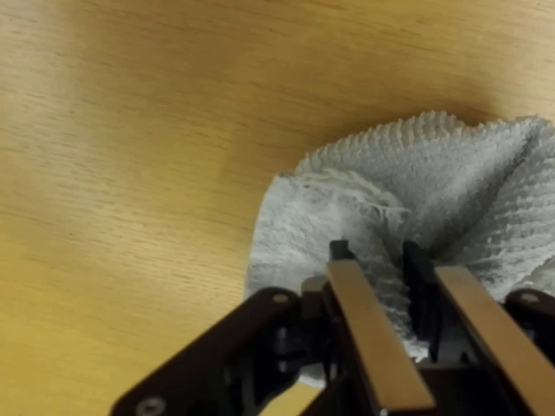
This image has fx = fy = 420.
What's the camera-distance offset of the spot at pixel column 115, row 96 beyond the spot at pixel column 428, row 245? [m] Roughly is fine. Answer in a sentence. The distance from the camera to the spot at pixel column 115, row 96 exceeds that to the spot at pixel column 428, row 245 by 0.06 m.
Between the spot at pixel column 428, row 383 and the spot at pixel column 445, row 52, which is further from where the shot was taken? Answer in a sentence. Comparing how far the spot at pixel column 445, row 52 and the spot at pixel column 428, row 383 are from the camera, the farther is the spot at pixel column 445, row 52.
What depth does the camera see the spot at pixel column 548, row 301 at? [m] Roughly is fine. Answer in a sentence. In this image, the depth of the spot at pixel column 548, row 301 is roughly 0.12 m.
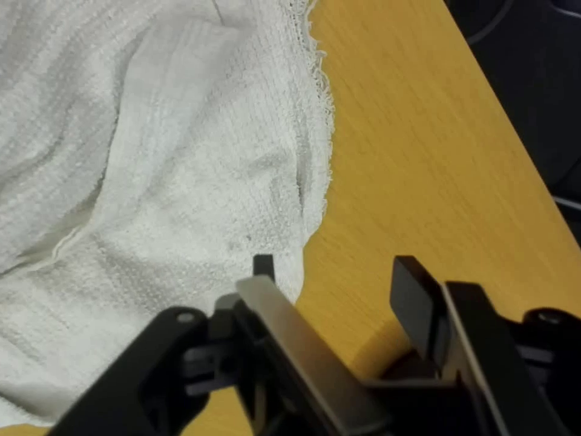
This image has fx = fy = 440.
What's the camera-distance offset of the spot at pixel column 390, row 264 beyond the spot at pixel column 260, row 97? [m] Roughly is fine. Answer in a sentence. The distance from the camera to the spot at pixel column 390, row 264 exceeds that to the spot at pixel column 260, row 97 by 0.10 m.
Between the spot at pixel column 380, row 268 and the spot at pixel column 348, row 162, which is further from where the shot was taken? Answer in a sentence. Comparing how far the spot at pixel column 348, row 162 and the spot at pixel column 380, row 268 are from the camera, the farther is the spot at pixel column 380, row 268.
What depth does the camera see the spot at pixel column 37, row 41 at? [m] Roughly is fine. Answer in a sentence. In this image, the depth of the spot at pixel column 37, row 41 is roughly 0.20 m.
